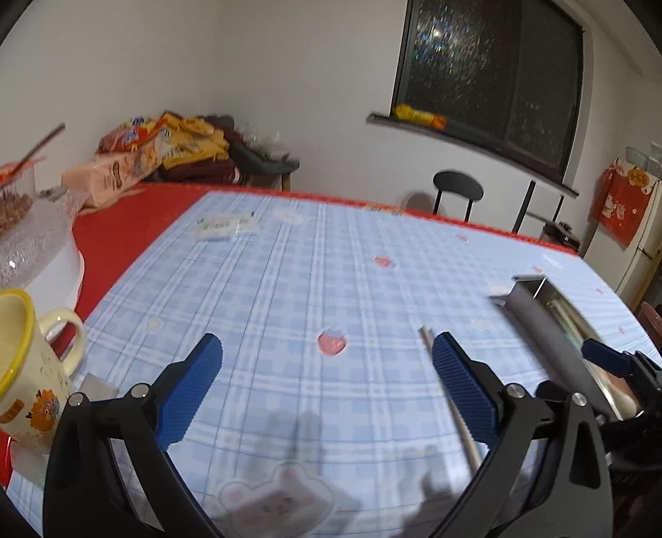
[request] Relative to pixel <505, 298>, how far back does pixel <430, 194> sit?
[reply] 93.1 centimetres farther.
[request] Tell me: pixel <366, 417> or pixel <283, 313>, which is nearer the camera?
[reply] The nearer one is pixel <366, 417>.
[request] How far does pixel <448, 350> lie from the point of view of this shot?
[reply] It's roughly 9.5 centimetres from the lens.
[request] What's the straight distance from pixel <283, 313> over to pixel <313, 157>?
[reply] Around 105.4 centimetres.
